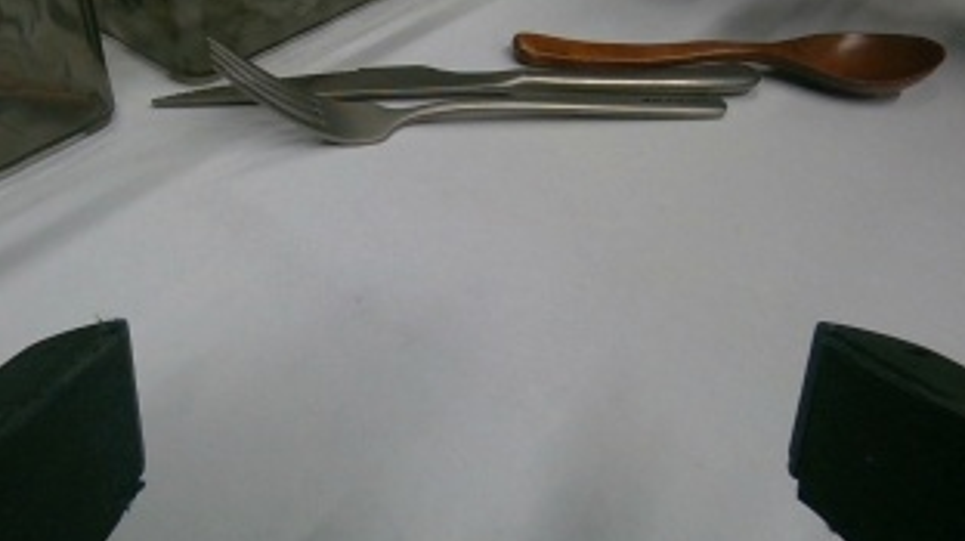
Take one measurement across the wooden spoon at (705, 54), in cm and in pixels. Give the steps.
True size ≈ 17.2 cm
Edge pixels: (514, 44), (934, 67)
Size in pixels = sqrt((934 - 514)^2 + (67 - 44)^2) = 421 px
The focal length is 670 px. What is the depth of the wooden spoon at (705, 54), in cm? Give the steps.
Depth = focal length * true size / size in pixels = 670 * 17.2 / 421 = 27.4 cm
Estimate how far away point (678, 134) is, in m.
0.243
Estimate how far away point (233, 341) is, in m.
0.161
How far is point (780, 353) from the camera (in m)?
0.180
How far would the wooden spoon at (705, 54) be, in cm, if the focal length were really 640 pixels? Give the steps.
Depth = focal length * true size / size in pixels = 640 * 17.2 / 421 = 26.1 cm
